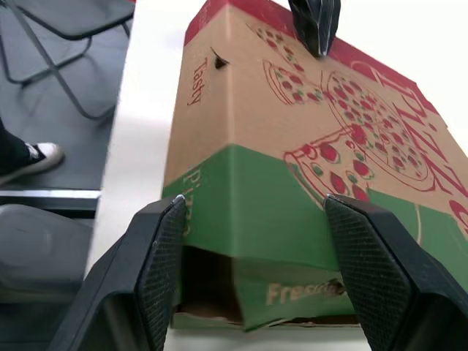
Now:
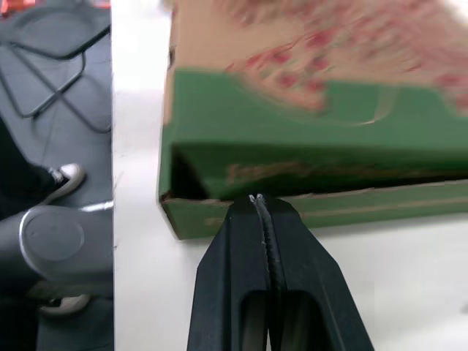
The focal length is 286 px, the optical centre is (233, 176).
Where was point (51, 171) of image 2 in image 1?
[27, 146]
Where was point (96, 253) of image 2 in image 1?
[61, 263]
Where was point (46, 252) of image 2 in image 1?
[7, 255]
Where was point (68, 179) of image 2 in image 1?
[44, 157]
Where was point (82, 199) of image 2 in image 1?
[54, 183]
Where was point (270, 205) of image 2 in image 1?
on the gripper
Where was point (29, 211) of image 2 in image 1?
out of view
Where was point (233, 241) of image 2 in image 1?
on the gripper
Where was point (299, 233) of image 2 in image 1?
on the gripper
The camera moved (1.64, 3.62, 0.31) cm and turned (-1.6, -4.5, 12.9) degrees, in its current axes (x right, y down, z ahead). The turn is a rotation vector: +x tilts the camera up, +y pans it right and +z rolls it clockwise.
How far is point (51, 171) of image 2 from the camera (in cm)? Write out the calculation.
Match in image 1: (27, 146)
Lens distortion: small
Without the rotation = (27, 146) rotated by (1.6, 4.5, -12.9) degrees = (57, 182)
Shift in y = 182 - 171 = 11 px
Pixels from centre = 182 - 176 = 6 px
Depth = (focal length * move down - pixels from centre * move ahead) / shift = (286 * 3.62 - 6 * 0.31) / 11 = (1035.32 - 1.86) / 11 = 1033.46 / 11 = 94.0 cm
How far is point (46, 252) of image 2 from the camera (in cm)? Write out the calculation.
Match in image 1: (7, 255)
Lens distortion: small
Without the rotation = (7, 255) rotated by (1.6, 4.5, -12.9) degrees = (64, 286)
Shift in y = 286 - 252 = 34 px
Pixels from centre = 286 - 176 = 110 px
Depth = (focal length * move down - pixels from centre * move ahead) / shift = (286 * 3.62 - 110 * 0.31) / 34 = (1035.32 - 34.1) / 34 = 1001.22 / 34 = 29.4 cm
